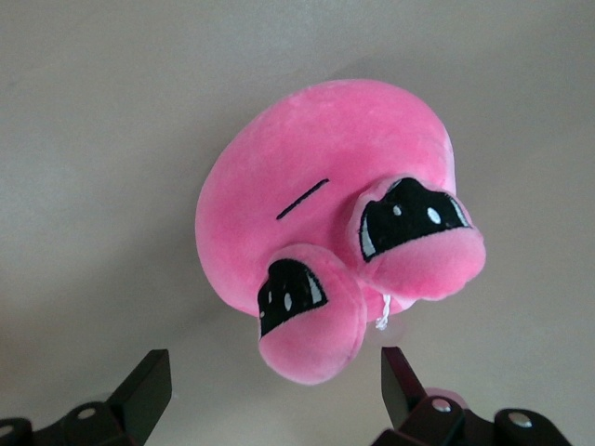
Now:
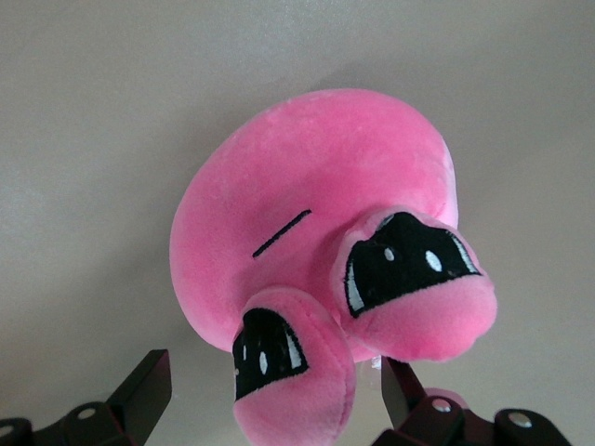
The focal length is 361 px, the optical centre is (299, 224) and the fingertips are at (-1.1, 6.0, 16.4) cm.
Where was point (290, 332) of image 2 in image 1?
[311, 275]
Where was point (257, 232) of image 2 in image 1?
[281, 198]
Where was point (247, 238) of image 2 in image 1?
[272, 202]
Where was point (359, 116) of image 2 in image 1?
[371, 102]
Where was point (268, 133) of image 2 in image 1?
[291, 114]
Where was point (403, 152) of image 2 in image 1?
[409, 134]
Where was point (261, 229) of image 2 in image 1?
[285, 194]
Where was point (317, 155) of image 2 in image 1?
[334, 133]
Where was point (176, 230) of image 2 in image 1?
[204, 199]
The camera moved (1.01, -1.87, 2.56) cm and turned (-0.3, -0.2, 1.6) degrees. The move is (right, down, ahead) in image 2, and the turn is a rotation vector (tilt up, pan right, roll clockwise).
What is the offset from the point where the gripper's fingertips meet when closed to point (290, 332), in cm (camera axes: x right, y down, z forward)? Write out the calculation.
Same point in image 1: (311, 275)
Lens distortion: small
With the camera's turn undone = (311, 275) rotated by (0.3, 0.2, -1.6) degrees = (314, 273)
Shift in y = 273 - 332 = -59 px
Pixels from centre = 273 - 224 = 49 px
Depth = (focal length * move down - pixels from centre * move ahead) / shift = (361 * (-1.87) - 49 * 2.56) / (-59) = (-675.07 - 125.44) / (-59) = -800.51 / (-59) = 13.6 cm
Right of the camera = (x - centre x) * depth / focal length = (290 - 299) * 13.6 / 361 = -0.3 cm
Down from the camera = (y - centre y) * depth / focal length = (332 - 224) * 13.6 / 361 = 4.1 cm
Offset = (right, down, depth) - fingertips = (-0.3, 4.1, 13.6) - (-1.1, 6.0, 16.4) = (0.8, -1.9, -2.8) cm
Between the fingers? no
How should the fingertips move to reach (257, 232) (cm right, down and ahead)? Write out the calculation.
Same point in image 1: (281, 198)
Lens distortion: small
With the camera's turn undone = (281, 198) rotated by (0.3, 0.2, -1.6) degrees = (282, 197)
Shift in y = 197 - 232 = -35 px
Pixels from centre = 197 - 224 = -27 px
Depth = (focal length * move down - pixels from centre * move ahead) / shift = (361 * (-1.87) - (-27) * 2.56) / (-35) = (-675.07 - (-69.12)) / (-35) = -605.95 / (-35) = 17.3 cm
Right of the camera = (x - centre x) * depth / focal length = (257 - 299) * 17.3 / 361 = -2.0 cm
Down from the camera = (y - centre y) * depth / focal length = (232 - 224) * 17.3 / 361 = 0.4 cm
Offset = (right, down, depth) - fingertips = (-2.0, 0.4, 17.3) - (-1.1, 6.0, 16.4) = (-0.9, -5.6, 0.9) cm
Between the fingers? no
